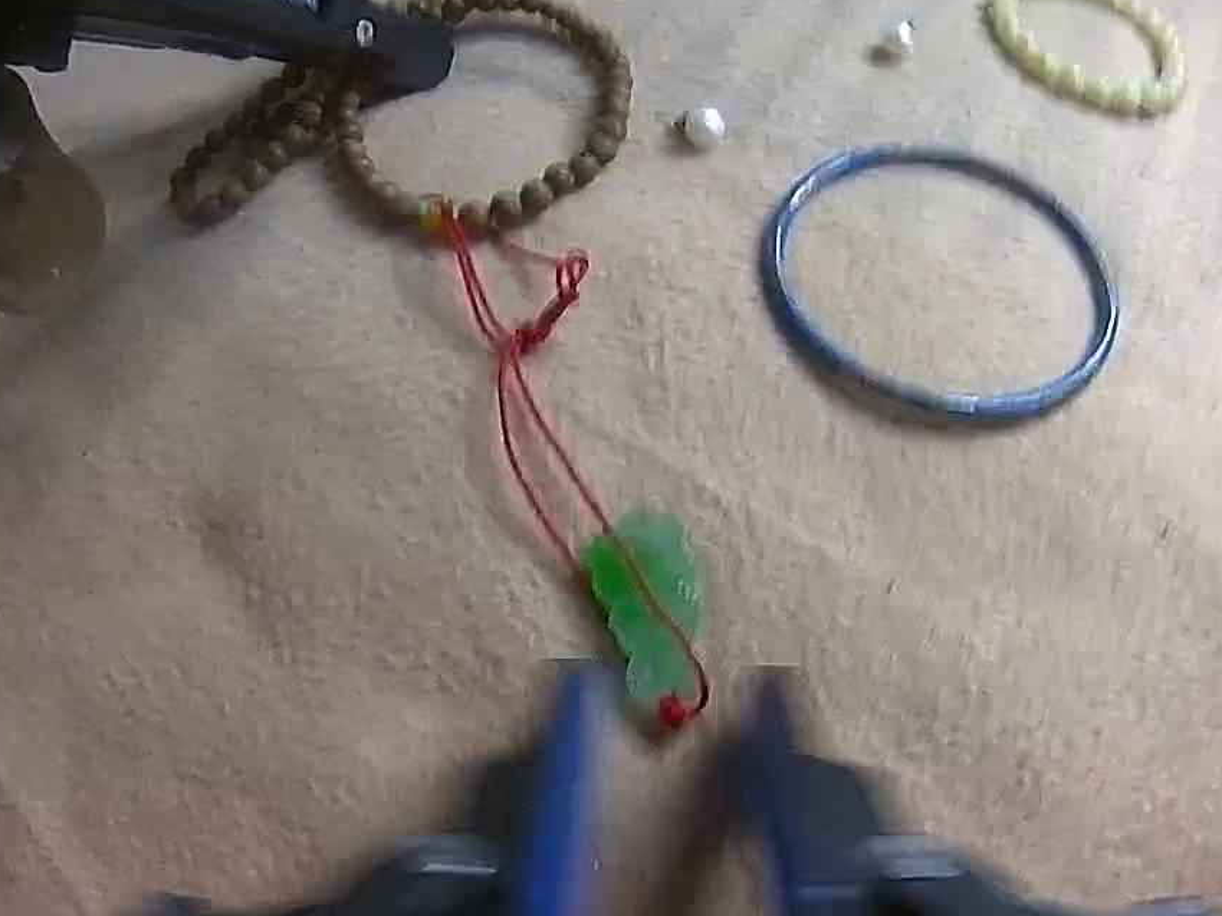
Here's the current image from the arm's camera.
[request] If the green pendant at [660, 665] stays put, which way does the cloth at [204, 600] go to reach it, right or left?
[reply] right
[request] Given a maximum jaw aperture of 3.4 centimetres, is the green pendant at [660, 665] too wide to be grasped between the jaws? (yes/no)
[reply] no
